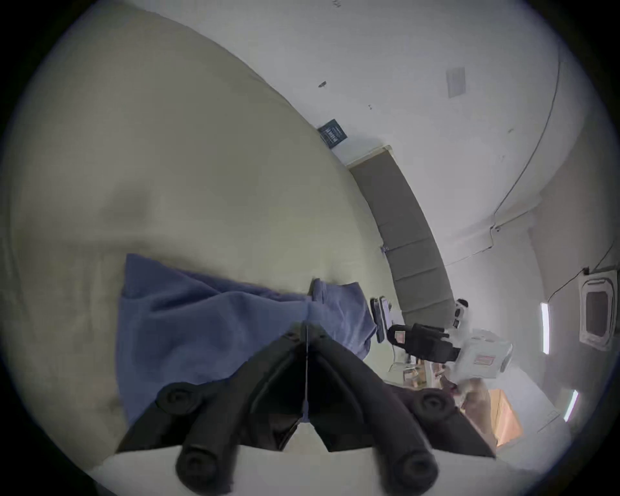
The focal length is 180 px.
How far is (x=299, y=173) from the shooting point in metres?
0.415

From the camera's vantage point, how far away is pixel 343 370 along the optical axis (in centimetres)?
6.4

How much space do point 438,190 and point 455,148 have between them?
654mm

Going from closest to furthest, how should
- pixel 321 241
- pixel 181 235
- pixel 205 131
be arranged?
1. pixel 181 235
2. pixel 205 131
3. pixel 321 241

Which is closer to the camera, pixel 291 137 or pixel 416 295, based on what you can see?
pixel 291 137

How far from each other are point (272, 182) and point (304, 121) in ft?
2.205

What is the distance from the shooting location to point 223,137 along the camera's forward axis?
0.746 feet

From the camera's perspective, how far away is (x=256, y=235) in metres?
0.226

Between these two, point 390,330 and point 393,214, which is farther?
point 393,214

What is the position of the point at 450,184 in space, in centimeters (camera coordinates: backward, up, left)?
(-160.4, 73.6, -159.6)

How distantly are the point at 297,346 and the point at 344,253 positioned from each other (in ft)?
1.316

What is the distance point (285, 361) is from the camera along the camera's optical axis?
0.236 feet

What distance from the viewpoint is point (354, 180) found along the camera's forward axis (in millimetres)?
1068

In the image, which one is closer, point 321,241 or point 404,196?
point 321,241

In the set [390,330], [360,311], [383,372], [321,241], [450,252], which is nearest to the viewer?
[390,330]

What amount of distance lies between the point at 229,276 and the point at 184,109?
0.245 m

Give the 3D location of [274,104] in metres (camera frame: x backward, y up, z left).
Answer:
(-0.486, 0.489, 0.122)

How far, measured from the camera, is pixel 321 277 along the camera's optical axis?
32.5 centimetres

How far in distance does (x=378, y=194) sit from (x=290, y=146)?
706mm

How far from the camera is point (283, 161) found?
0.369 metres

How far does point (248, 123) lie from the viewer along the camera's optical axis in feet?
0.992

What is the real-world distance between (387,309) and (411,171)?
1.297 m

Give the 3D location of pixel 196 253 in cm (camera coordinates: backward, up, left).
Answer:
(-14.8, -0.4, 10.5)
